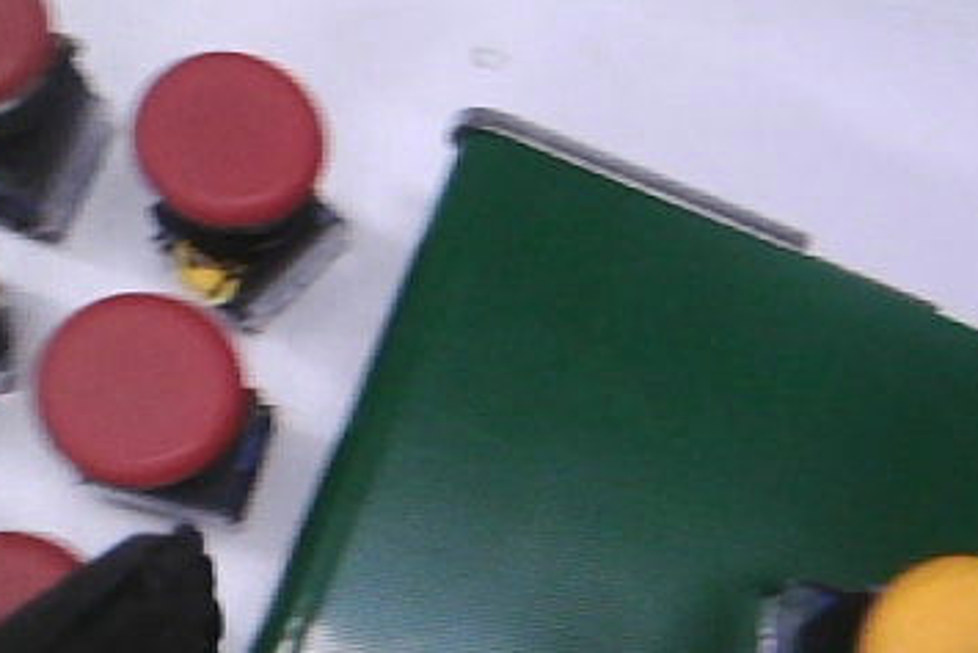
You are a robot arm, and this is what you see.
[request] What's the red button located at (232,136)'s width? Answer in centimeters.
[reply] about 3.6 centimetres
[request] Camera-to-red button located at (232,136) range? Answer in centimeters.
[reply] about 27.3 centimetres
